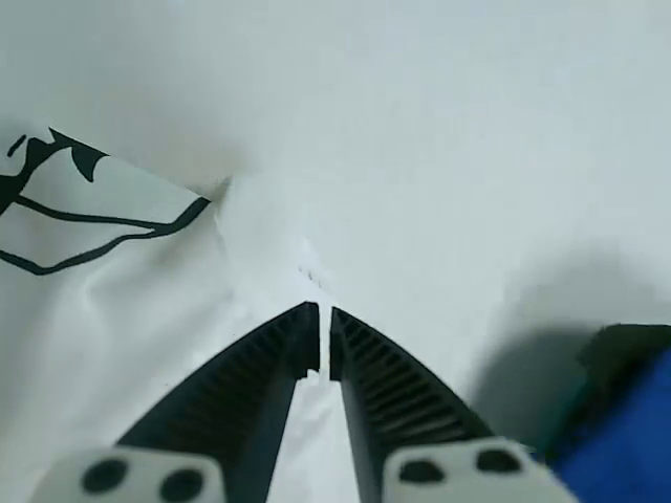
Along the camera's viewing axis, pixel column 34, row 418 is 18.5 centimeters out.
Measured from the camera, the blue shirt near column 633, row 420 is 17.8 centimeters away.
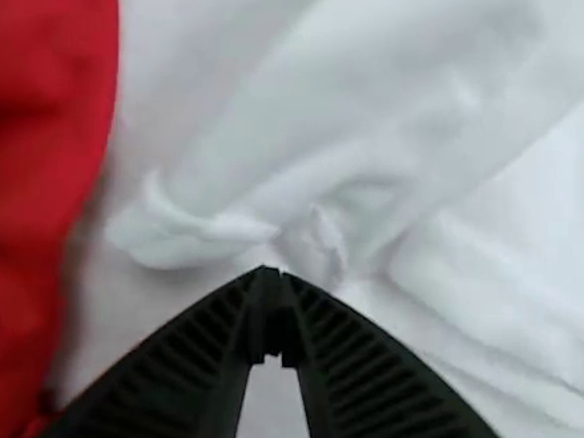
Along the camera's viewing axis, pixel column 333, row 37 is 12.2 centimeters out.
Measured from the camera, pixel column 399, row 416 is 9.1 centimeters away.
